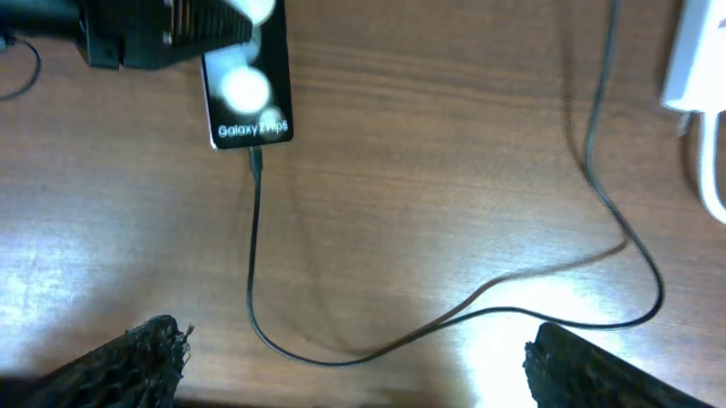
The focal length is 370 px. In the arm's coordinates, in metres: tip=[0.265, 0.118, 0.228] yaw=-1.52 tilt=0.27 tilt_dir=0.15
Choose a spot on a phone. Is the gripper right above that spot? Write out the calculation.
Phone: pixel (245, 68)
Spot straight below the gripper: (368, 200)
Error right in the picture ≈ -0.101 m
Error up in the picture ≈ 0.109 m
Picture right, in the arm's axes = (cos(yaw), sin(yaw)) = (cos(-1.52), sin(-1.52)) = (0.051, -0.999)
Picture up, in the arm's axes = (-sin(yaw), cos(yaw)) = (0.999, 0.051)
Move = error right × picture right + error up × picture up = -0.101 × (0.051, -0.999) + 0.109 × (0.999, 0.051) = (0.104, 0.106) m
Goal = tip + move = (0.265, 0.118) + (0.104, 0.106) = (0.369, 0.224) m
Length of the move = √(0.104² + 0.106²) = 0.148 m
Lined up (within 0.02 m)? 0.148 ≥ 0.02, so no
